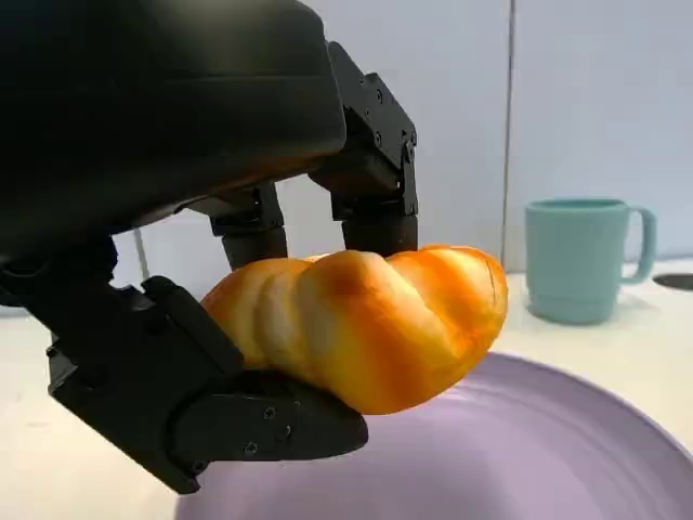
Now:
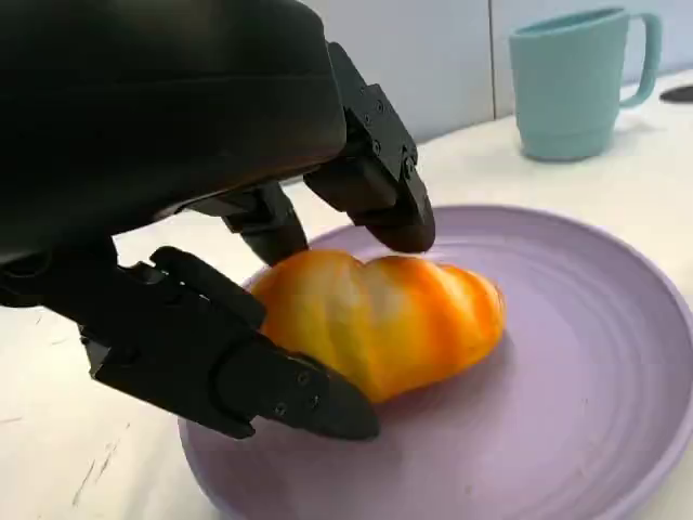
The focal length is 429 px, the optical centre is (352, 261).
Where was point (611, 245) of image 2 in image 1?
[623, 409]
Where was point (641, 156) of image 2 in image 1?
[643, 330]
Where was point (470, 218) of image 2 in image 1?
[484, 362]
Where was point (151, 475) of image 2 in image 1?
out of view
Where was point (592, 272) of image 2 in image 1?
[605, 434]
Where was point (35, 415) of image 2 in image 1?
out of view
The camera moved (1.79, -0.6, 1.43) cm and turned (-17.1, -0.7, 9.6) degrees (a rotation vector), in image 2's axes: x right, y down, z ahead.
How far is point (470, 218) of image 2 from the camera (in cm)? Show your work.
Same point in image 1: (484, 362)
Lens distortion: small
With the camera's turn undone = (484, 362) rotated by (17.1, 0.7, -9.6) degrees = (492, 209)
Parallax in x = 492 - 470 = 22 px
Pixels from centre = 492 - 352 = 140 px
Depth = (focal length · move right - pixels from centre · move ahead) / parallax = (429 · 1.79 - 140 · 1.43) / 22 = (767.91 - 200.2) / 22 = 567.71 / 22 = 25.8 cm
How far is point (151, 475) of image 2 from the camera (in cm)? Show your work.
Same point in image 1: out of view, so can't triangulate
Depth by eye ≈ 17.8 cm
